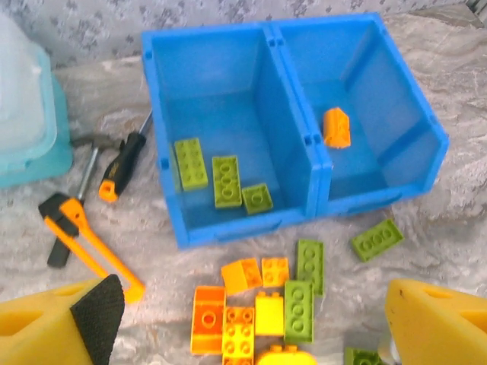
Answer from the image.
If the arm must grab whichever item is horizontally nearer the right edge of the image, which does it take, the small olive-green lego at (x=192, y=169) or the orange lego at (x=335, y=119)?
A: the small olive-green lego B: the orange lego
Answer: B: the orange lego
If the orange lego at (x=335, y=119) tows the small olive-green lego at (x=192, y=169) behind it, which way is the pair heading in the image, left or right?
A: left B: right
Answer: B: right
